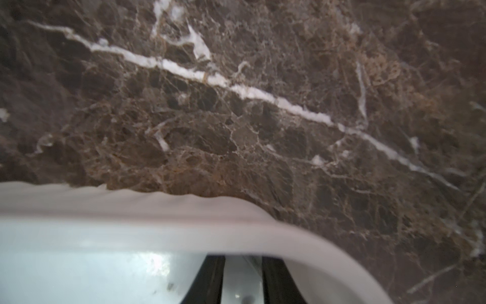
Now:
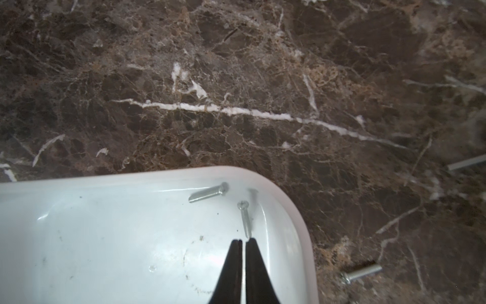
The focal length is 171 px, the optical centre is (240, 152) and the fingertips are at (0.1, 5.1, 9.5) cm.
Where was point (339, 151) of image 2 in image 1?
[383, 181]
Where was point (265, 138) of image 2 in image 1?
[290, 145]
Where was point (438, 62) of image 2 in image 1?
out of view
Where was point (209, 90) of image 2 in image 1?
[216, 49]
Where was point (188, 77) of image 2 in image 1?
[183, 18]
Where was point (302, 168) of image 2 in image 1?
[334, 197]
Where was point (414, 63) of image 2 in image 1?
[485, 83]
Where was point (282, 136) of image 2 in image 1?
[315, 146]
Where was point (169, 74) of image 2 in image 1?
[151, 4]
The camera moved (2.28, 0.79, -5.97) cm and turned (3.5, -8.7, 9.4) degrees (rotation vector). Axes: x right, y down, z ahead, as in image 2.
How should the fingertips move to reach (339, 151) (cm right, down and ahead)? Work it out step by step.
Same point in image 1: (383, 181)
Lens distortion: small
Without the rotation = (383, 181) rotated by (-3.5, 8.7, -9.4) degrees = (440, 167)
Parallax in x = 440 - 339 = 101 px
Pixels from centre = 440 - 240 = 200 px
Depth = (focal length * move right - pixels from centre * move ahead) / parallax = (171 * 2.28 - 200 * (-5.97)) / 101 = (389.88 - (-1194)) / 101 = 1583.88 / 101 = 15.7 cm
Right of the camera = (x - centre x) * depth / focal length = (339 - 240) * 15.7 / 171 = 9.1 cm
Down from the camera = (y - centre y) * depth / focal length = (151 - 152) * 15.7 / 171 = -0.1 cm
From the fingertips = (right, down, depth) - fingertips = (9.1, -0.1, 15.7) - (0.1, 5.1, 9.5) = (9.0, -5.2, 6.2) cm
Would the fingertips close on that exact spot? no
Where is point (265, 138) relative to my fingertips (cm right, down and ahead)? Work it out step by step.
Same point in image 1: (290, 145)
Lens distortion: small
Without the rotation = (290, 145) rotated by (-3.5, 8.7, -9.4) degrees = (318, 145)
Parallax in x = 318 - 265 = 53 px
Pixels from centre = 318 - 240 = 78 px
Depth = (focal length * move right - pixels from centre * move ahead) / parallax = (171 * 2.28 - 78 * (-5.97)) / 53 = (389.88 - (-465.66)) / 53 = 855.54 / 53 = 16.1 cm
Right of the camera = (x - centre x) * depth / focal length = (265 - 240) * 16.1 / 171 = 2.4 cm
Down from the camera = (y - centre y) * depth / focal length = (138 - 152) * 16.1 / 171 = -1.3 cm
From the fingertips = (right, down, depth) - fingertips = (2.4, -1.3, 16.1) - (0.1, 5.1, 9.5) = (2.3, -6.4, 6.6) cm
Would the fingertips close on that exact spot? no
